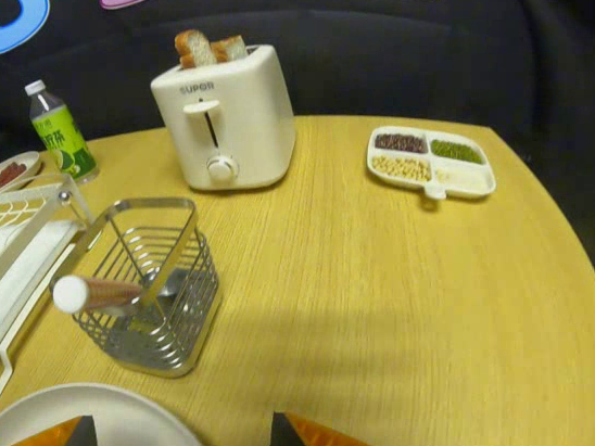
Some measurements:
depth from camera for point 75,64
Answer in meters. 0.594 m.
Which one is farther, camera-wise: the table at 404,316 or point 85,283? The table at 404,316.
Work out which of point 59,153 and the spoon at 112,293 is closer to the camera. The spoon at 112,293.
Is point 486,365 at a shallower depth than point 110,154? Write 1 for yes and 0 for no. 1
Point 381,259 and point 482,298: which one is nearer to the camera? Point 482,298.
